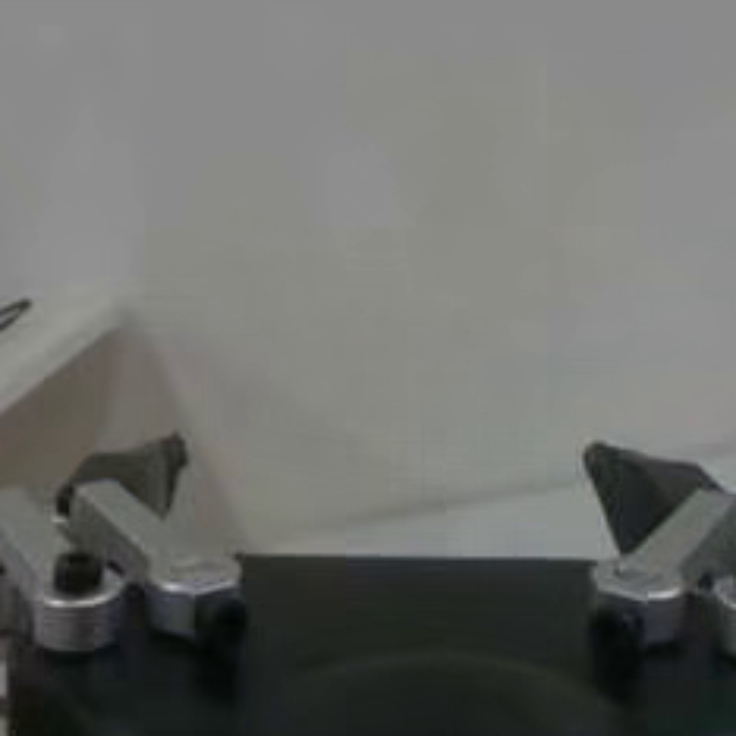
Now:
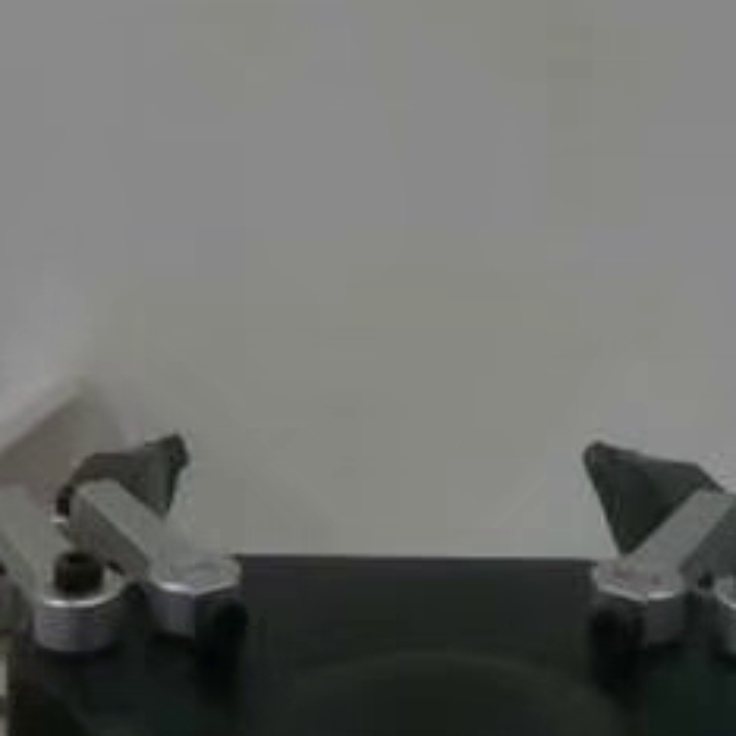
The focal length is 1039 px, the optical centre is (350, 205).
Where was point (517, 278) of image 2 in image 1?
[545, 202]
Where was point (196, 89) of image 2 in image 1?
[225, 24]
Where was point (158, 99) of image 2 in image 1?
[188, 34]
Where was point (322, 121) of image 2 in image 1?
[350, 51]
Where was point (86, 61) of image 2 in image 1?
out of view
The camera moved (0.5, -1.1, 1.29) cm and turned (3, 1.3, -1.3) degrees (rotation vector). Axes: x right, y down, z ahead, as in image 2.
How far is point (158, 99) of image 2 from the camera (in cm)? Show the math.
Match in image 1: (188, 34)
Lens distortion: small
With the camera's turn undone = (188, 34) rotated by (-3, -1.3, 1.3) degrees = (168, 85)
Parallax in y = 85 − 99 = -14 px
Pixels from centre = 85 − 205 = -120 px
Depth = (focal length × move down − pixels from centre × move ahead) / parallax = (1039 × (-1.1) − (-120) × 1.29) / (-14) = (-1142.9 − (-154.8)) / (-14) = -988.1 / (-14) = 70.6 cm
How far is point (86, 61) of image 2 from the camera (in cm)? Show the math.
Match in image 1: out of view, so can't triangulate
Depth ≈ 72.3 cm
